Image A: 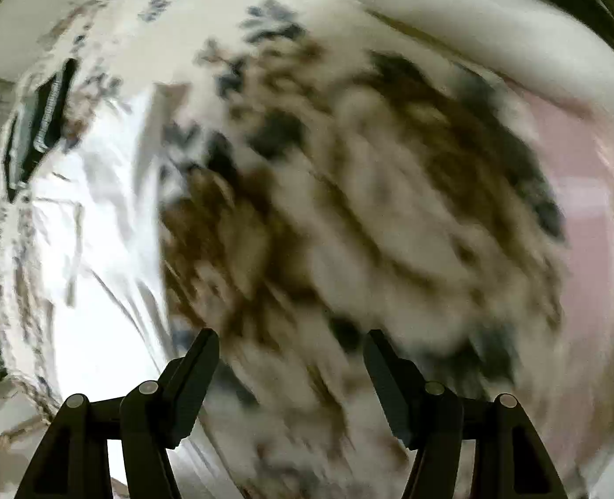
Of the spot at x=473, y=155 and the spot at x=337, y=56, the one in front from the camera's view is the spot at x=473, y=155.
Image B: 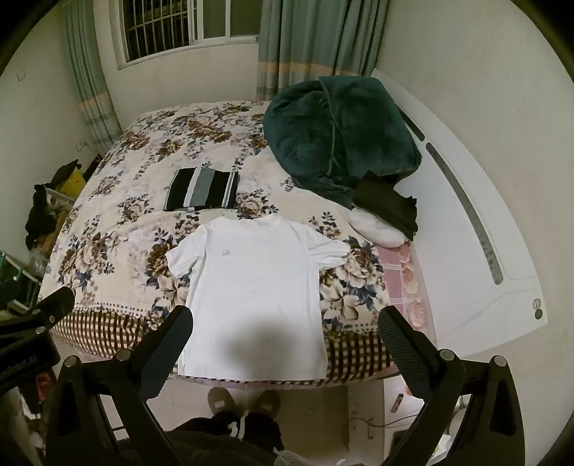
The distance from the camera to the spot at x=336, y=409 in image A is 193 millimetres.
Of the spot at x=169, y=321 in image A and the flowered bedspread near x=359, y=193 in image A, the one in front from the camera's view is the flowered bedspread near x=359, y=193 in image A.
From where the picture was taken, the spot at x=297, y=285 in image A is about 204 millimetres away.
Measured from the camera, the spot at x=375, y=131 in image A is 194 millimetres away.
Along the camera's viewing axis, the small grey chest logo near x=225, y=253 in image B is 722 millimetres out.
